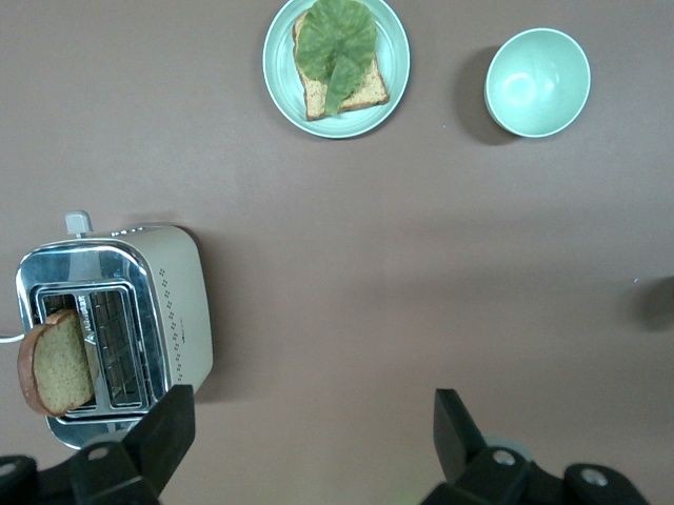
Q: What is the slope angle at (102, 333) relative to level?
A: About 25 deg
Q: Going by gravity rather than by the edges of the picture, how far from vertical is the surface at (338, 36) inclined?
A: About 88 deg
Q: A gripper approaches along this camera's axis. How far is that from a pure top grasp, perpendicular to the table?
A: About 9 deg
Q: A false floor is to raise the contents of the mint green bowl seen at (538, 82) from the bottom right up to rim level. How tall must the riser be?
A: About 4.2 cm
